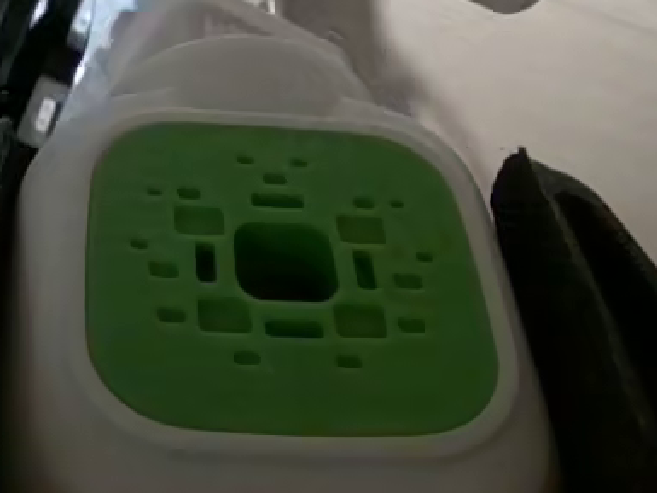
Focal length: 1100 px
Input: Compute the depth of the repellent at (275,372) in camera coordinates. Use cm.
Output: 8.5cm
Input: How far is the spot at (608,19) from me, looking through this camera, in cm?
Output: 111.5cm
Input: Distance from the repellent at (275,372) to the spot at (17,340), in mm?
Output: 21mm
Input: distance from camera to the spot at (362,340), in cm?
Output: 8.8cm
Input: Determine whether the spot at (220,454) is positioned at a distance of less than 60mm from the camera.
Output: No
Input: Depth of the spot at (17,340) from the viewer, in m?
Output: 0.087m
